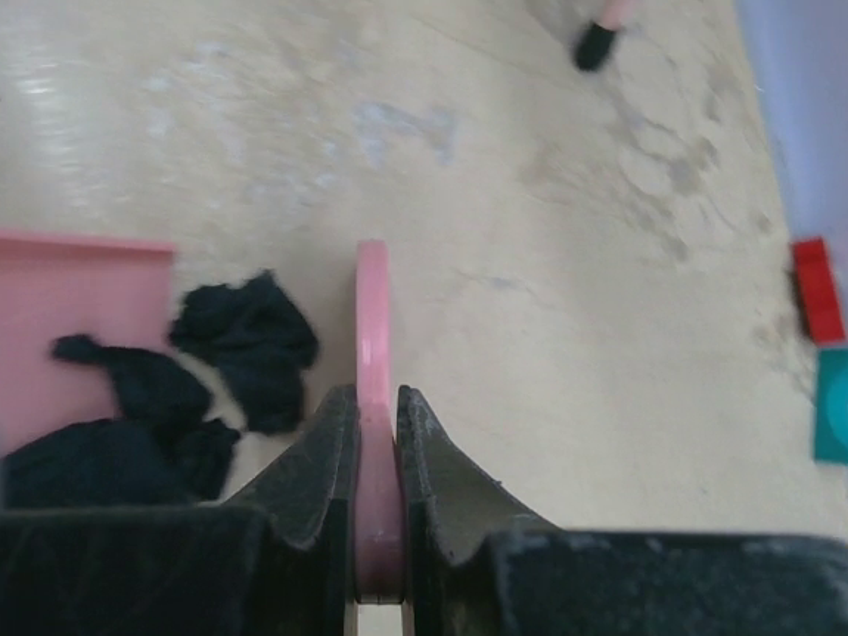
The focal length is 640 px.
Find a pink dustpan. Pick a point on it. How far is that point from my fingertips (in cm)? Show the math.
Where the fingertips would meet: at (376, 435), depth ≈ 14.8 cm
Pink dustpan: at (15, 289), depth ≈ 24.0 cm
Ahead = object depth - fingertip depth = 24.0 - 14.8 = 9.2 cm
Right of the fingertips ≈ -13.8 cm
Down from the fingertips ≈ -3.8 cm
Straight-line distance = √(ahead² + right² + down²) = √(9.2² + (-13.8)² + (-3.8)²) = 17.0 cm
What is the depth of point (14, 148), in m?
0.242
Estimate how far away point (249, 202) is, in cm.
27.8
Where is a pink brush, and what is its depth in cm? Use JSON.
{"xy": [592, 50], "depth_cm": 34.5}
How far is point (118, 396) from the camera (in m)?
0.249
